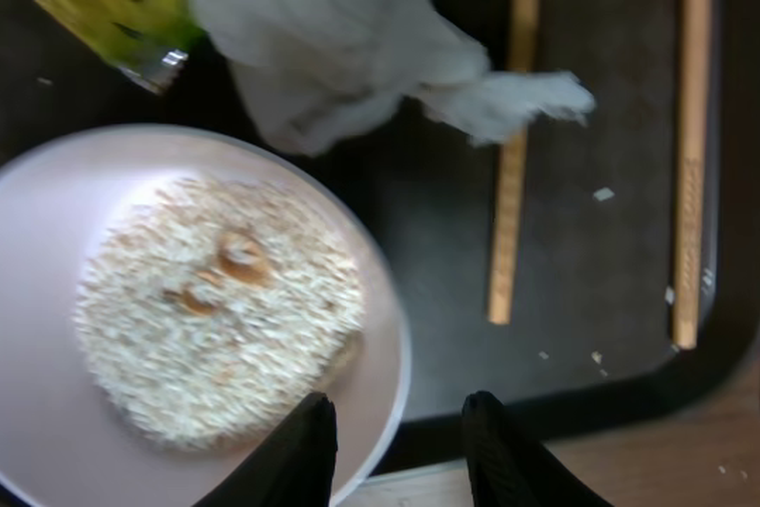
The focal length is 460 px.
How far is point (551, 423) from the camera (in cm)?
17.7
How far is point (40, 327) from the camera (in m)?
0.138
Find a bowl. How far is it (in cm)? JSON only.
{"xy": [42, 431], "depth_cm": 13.6}
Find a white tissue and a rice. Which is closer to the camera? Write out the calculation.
White tissue: at (330, 57), depth ≈ 12.7 cm
Rice: at (211, 344), depth ≈ 14.7 cm
Depths: 12.7 < 14.7
Closer to the camera: white tissue
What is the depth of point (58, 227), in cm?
13.3
